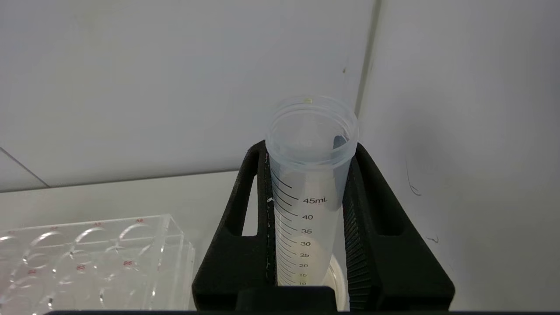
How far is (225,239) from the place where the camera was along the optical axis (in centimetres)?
11.2

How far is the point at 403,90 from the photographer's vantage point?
0.697 feet

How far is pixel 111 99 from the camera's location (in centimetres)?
28.0

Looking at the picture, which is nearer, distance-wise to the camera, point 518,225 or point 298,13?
point 518,225

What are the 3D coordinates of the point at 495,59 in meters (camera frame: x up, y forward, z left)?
(0.045, 0.125, -0.094)

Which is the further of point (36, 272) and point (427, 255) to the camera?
point (36, 272)

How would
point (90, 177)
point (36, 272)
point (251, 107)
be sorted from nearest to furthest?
point (36, 272) → point (251, 107) → point (90, 177)

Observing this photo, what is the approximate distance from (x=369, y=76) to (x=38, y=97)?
321mm

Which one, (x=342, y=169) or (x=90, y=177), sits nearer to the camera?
(x=342, y=169)

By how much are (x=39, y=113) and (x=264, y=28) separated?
24.2 centimetres

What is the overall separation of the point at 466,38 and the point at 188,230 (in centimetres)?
29.3

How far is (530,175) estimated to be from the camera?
113mm

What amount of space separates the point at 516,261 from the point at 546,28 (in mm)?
94

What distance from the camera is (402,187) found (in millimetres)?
234

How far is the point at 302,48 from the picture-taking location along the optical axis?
10.22 inches

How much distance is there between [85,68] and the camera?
252mm

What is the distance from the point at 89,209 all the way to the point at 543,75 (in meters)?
0.41

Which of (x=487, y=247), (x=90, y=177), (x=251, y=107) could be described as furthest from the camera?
(x=90, y=177)

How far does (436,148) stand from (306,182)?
0.307 ft

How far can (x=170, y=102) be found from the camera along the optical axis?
28.9 cm

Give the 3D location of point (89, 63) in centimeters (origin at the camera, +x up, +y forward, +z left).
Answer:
(8.6, 24.9, 17.0)

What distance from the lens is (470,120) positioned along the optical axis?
145 millimetres

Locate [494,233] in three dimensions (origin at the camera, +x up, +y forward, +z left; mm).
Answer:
(-35, 135, -101)
